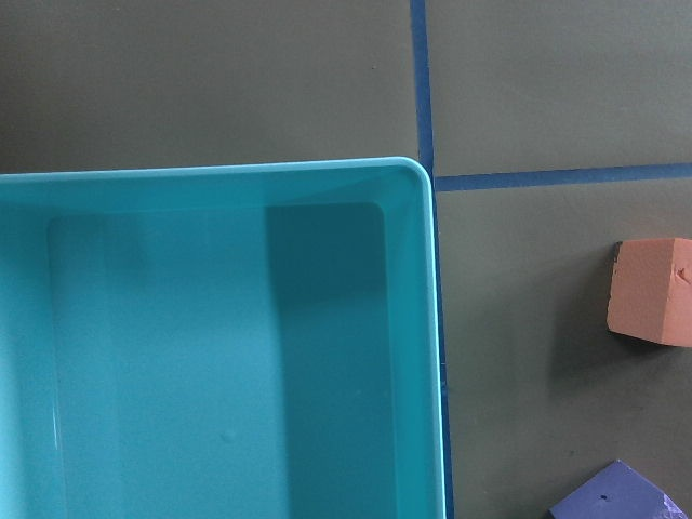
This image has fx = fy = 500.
How far apart, point to point, are the surface at (389, 399) and the surface at (478, 66) (centimeters)? Answer in JSON. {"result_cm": 22.8}
how far away is the surface at (386, 349) from the camera in this shot
Give it in centimeters. Answer in JSON. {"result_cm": 33.2}
What distance is there between the surface at (386, 349) and the surface at (10, 504) (centimeters)? Answer in JSON. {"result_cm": 24.2}
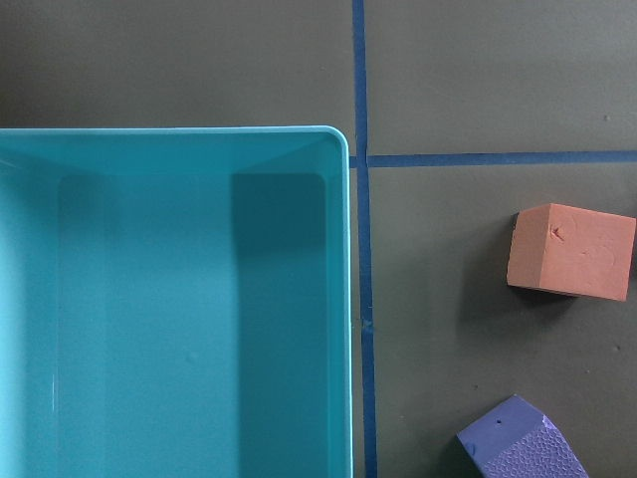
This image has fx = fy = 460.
How far apart, point to point, are the surface at (571, 274) and the surface at (574, 149) (centimeters)? Answer in JSON. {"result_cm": 12.3}
how far away is the surface at (66, 51) from the camera in this shot
Give it in centimeters. Answer in JSON. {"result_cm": 37.9}
What distance is there between the surface at (66, 51) and the surface at (517, 326) (centimeters)? Answer in JSON. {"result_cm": 43.4}
